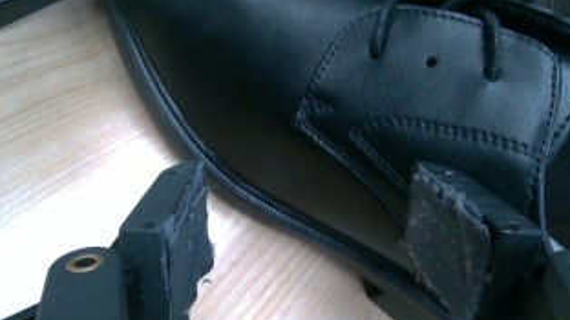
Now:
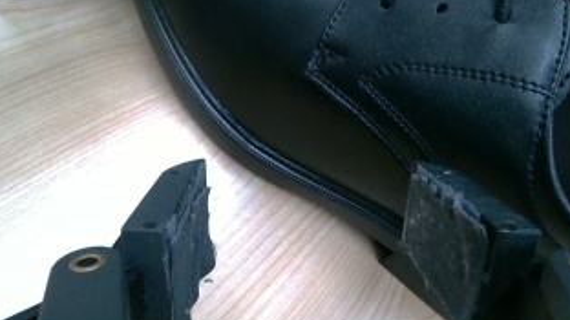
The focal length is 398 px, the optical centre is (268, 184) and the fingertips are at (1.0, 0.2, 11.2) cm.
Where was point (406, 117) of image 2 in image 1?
[397, 172]
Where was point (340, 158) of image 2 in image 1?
[330, 204]
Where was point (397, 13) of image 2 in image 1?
[386, 65]
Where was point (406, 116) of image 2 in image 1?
[397, 170]
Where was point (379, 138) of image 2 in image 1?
[369, 189]
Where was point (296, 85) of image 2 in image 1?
[285, 134]
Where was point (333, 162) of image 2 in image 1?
[322, 207]
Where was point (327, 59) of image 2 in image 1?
[316, 109]
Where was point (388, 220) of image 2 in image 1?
[376, 261]
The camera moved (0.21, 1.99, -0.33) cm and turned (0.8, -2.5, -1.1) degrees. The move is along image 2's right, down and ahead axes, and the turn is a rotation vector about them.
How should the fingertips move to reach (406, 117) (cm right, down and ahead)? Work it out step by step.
In image 1: (397, 172)
Lens distortion: small
With the camera's turn undone = (397, 172) rotated by (-0.8, 2.5, 1.1) degrees = (417, 180)
Parallax in y = 180 - 117 = 63 px
Pixels from centre = 180 - 184 = -4 px
Depth = (focal length * move down - pixels from centre * move ahead) / parallax = (398 * 1.99 - (-4) * (-0.33)) / 63 = (792.02 - 1.32) / 63 = 790.7 / 63 = 12.6 cm
Right of the camera = (x - centre x) * depth / focal length = (406 - 268) * 12.6 / 398 = 4.4 cm
Down from the camera = (y - centre y) * depth / focal length = (117 - 184) * 12.6 / 398 = -2.1 cm
Offset = (right, down, depth) - fingertips = (4.4, -2.1, 12.6) - (1.0, 0.2, 11.2) = (3.4, -2.3, 1.4) cm
Between the fingers? no
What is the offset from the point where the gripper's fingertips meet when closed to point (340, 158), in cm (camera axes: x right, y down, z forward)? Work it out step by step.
In image 1: (330, 204)
Lens distortion: small
With the camera's turn undone = (330, 204) rotated by (-0.8, 2.5, 1.1) degrees = (348, 211)
Parallax in y = 211 - 158 = 53 px
Pixels from centre = 211 - 184 = 27 px
Depth = (focal length * move down - pixels from centre * move ahead) / parallax = (398 * 1.99 - 27 * (-0.33)) / 53 = (792.02 - (-8.91)) / 53 = 800.93 / 53 = 15.1 cm
Right of the camera = (x - centre x) * depth / focal length = (340 - 268) * 15.1 / 398 = 2.7 cm
Down from the camera = (y - centre y) * depth / focal length = (158 - 184) * 15.1 / 398 = -1.0 cm
Offset = (right, down, depth) - fingertips = (2.7, -1.0, 15.1) - (1.0, 0.2, 11.2) = (1.7, -1.2, 3.9) cm
Between the fingers? no
